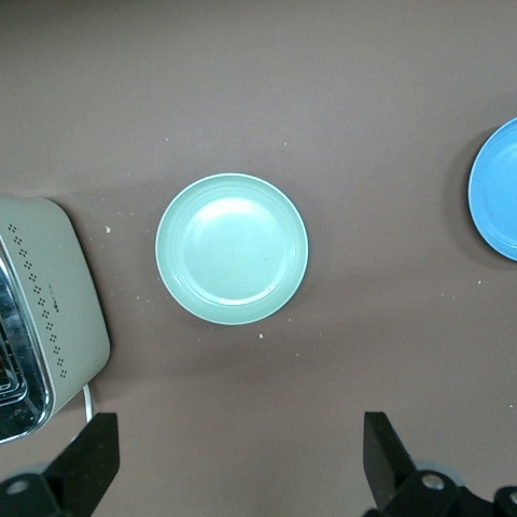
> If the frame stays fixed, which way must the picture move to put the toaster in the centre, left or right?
right
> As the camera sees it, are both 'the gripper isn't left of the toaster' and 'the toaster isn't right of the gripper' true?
yes
